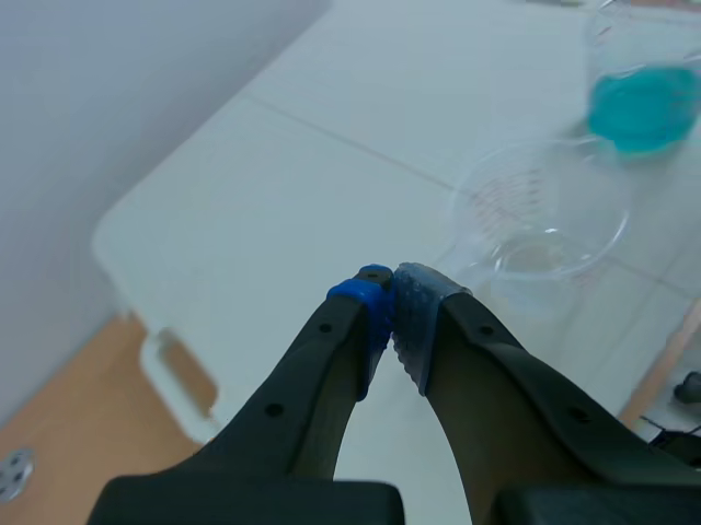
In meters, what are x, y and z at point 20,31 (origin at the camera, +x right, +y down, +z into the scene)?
(-0.385, -0.277, 0.493)

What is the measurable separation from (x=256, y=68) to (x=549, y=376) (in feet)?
2.474

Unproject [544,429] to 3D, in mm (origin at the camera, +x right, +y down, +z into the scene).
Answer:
(29, 24, 64)

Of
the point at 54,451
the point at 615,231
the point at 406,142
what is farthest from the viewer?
the point at 54,451

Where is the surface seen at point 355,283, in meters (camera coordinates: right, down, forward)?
(0.000, 0.003, 0.112)

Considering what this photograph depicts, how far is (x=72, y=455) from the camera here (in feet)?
2.040

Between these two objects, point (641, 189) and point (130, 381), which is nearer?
point (641, 189)

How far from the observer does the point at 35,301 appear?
0.640 m

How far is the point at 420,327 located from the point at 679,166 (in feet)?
1.071

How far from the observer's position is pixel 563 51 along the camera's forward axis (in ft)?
1.410

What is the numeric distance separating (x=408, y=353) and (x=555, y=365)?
0.200m

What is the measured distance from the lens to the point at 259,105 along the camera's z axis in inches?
21.58

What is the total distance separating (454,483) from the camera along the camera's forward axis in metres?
0.258

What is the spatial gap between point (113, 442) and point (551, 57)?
739 millimetres

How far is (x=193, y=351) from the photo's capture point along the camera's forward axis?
1.229ft

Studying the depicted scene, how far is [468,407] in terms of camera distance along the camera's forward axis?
3.51 inches

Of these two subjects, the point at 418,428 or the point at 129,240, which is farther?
the point at 129,240

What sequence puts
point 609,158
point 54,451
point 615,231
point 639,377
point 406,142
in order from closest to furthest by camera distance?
point 639,377
point 615,231
point 609,158
point 406,142
point 54,451

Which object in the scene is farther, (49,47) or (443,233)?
(49,47)

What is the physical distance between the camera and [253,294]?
0.388 m

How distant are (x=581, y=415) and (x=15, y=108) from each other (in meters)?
0.676

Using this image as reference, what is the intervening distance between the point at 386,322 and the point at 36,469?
75.4cm

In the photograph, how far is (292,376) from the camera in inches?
3.00
